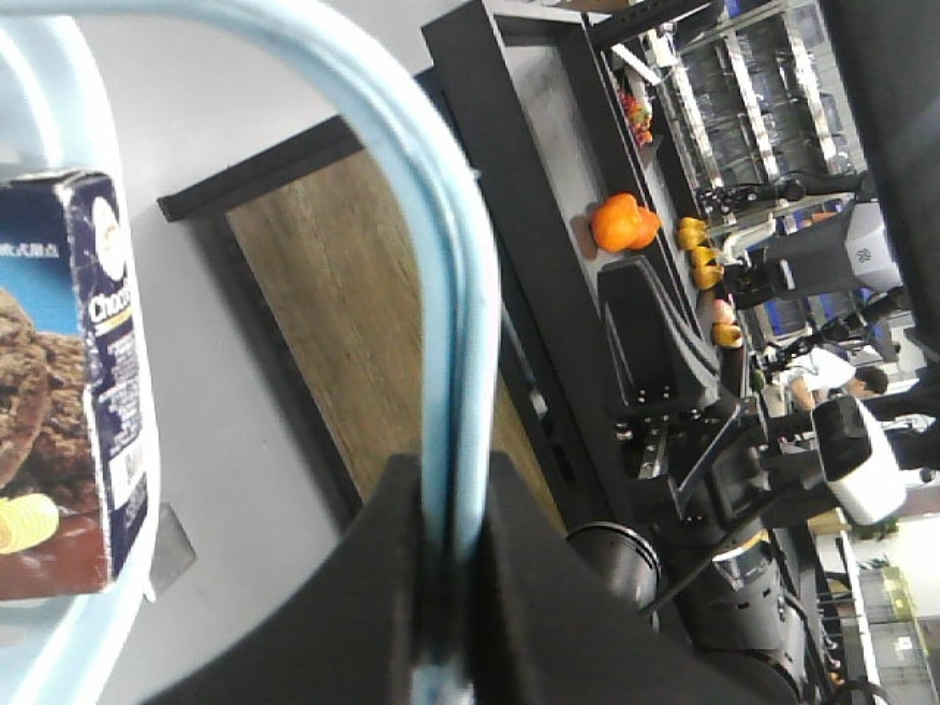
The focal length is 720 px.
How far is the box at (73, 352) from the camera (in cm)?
20.7
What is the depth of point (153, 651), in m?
1.131
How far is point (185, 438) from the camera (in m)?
1.298
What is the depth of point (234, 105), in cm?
168.8
